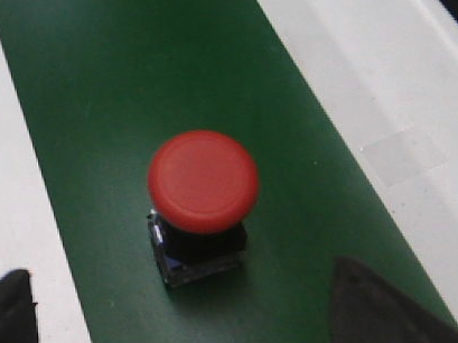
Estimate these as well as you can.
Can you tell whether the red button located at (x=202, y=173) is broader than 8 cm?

No

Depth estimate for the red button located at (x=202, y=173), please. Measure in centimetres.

Approx. 18.6 cm

